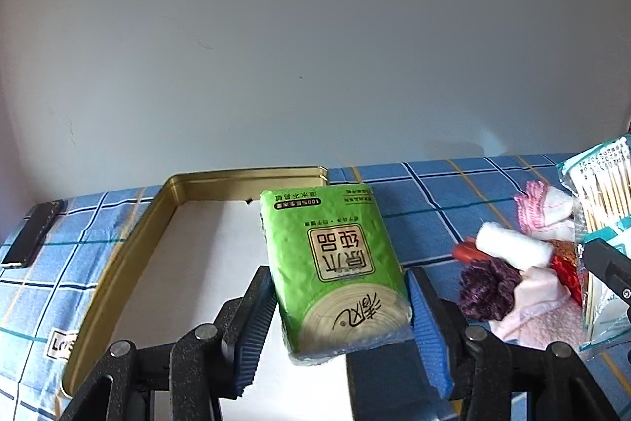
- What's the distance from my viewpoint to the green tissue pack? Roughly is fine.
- Its depth is about 9 cm.
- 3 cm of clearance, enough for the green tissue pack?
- No
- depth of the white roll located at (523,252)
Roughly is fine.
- It's roughly 23 cm from the lens.
